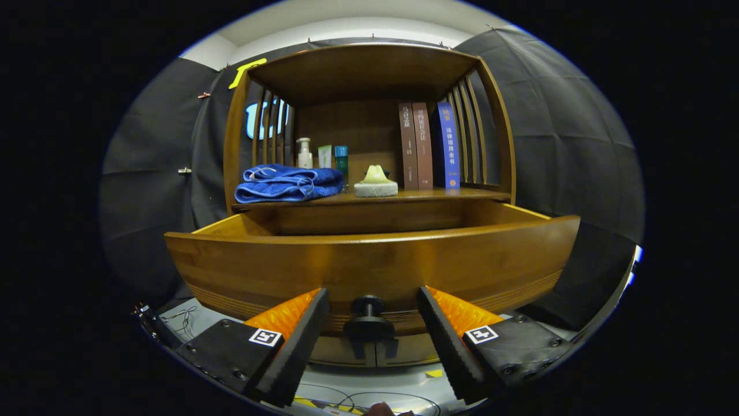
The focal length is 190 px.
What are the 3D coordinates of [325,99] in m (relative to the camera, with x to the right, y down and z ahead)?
(-0.165, -0.450, 0.506)

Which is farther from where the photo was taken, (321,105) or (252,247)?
(321,105)

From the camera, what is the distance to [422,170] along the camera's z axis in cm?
44.5

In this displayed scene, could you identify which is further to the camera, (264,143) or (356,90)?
(356,90)

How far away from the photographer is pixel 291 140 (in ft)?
1.804

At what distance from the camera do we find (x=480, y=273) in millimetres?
139

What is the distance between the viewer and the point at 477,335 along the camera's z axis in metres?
0.061

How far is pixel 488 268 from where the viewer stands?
0.138 metres

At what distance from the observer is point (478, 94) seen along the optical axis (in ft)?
2.315

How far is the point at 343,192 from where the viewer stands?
40.3cm

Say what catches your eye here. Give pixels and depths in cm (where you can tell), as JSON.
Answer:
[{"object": "sponge", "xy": [376, 182], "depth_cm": 29.0}, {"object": "dark drawer knob", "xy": [369, 318]}, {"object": "desk", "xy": [439, 195], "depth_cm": 28.7}, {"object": "folded blue towel", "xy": [287, 183], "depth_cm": 28.2}, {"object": "wooden cabinet", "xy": [369, 75], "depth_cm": 36.9}]

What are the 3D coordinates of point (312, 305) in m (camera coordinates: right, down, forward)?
(-0.042, 0.069, 0.110)

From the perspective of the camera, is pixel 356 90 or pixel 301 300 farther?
pixel 356 90

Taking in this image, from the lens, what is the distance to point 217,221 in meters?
0.903

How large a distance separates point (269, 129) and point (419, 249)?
492 mm

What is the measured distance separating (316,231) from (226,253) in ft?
0.904

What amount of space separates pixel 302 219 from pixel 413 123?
37.6cm

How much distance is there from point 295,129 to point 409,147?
414mm
